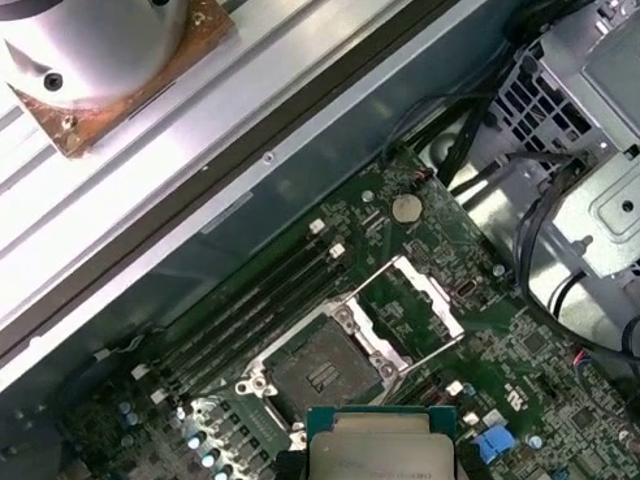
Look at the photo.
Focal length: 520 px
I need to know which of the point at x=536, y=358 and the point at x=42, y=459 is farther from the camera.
That's the point at x=536, y=358.

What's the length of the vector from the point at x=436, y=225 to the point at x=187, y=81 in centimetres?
I get 21.0 cm.

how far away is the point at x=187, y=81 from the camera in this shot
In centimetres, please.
Around 39.1 cm.

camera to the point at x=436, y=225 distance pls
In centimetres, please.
About 34.5 cm.

